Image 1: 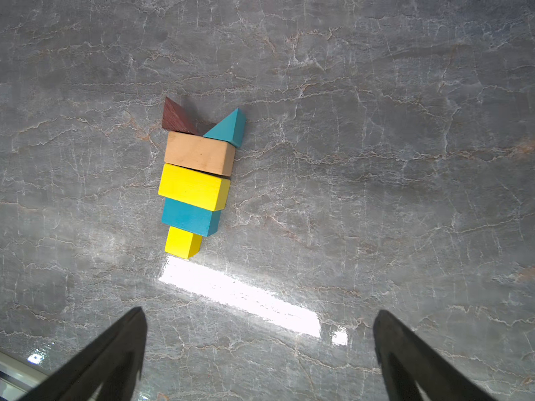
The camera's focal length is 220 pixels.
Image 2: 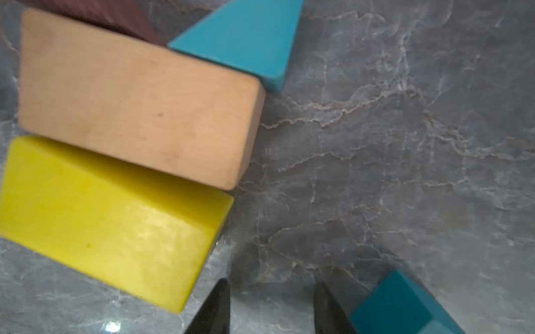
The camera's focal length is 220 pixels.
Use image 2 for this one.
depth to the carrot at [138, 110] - 6.2 centimeters
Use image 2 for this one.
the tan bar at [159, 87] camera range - 6.1 centimeters
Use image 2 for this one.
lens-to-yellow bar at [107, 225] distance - 6.5 centimeters
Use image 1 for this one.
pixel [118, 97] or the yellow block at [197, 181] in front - The yellow block at [197, 181]
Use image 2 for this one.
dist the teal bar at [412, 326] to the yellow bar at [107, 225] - 10.5 centimeters
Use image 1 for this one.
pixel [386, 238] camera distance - 21.9 centimeters
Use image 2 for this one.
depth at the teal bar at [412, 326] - 7.9 centimeters
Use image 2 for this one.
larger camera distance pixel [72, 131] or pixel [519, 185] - Pixel [519, 185]
